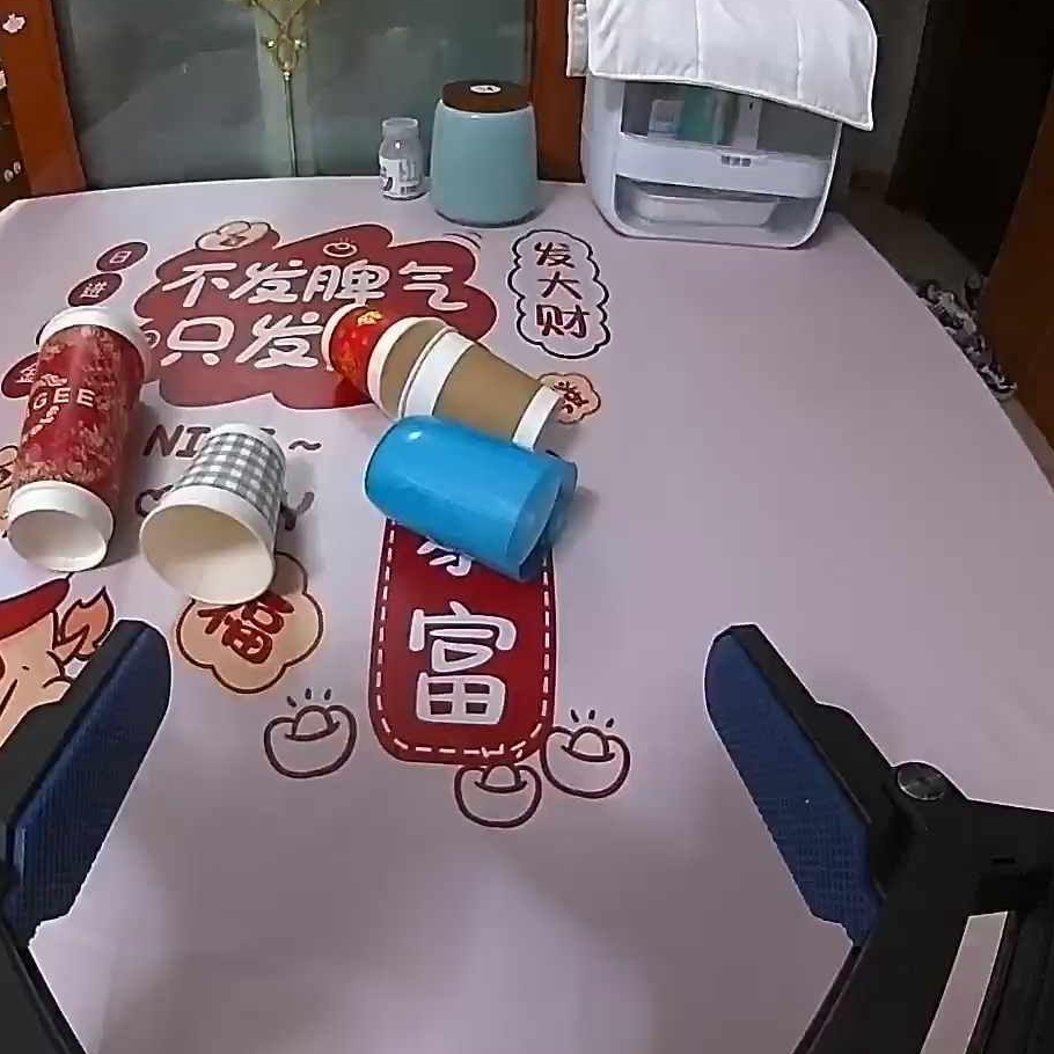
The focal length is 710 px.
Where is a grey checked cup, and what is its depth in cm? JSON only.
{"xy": [222, 513], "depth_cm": 33.2}
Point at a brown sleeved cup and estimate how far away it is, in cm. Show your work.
Position in the image: (483, 388)
Endpoints: (413, 369), (559, 406)
Span in pixels = √((559 - 413)² + (406 - 369)²) = 151 px
Physical span ≈ 9.0 cm
Depth = focal length × physical span / span in pixels = 710 × 9.0 / 151 = 42.3 cm
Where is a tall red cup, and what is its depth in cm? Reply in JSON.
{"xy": [74, 444], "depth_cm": 37.2}
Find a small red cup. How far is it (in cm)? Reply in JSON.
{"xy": [364, 342], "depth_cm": 45.8}
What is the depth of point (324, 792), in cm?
29.5
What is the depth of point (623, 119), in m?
0.599
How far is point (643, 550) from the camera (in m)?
0.399
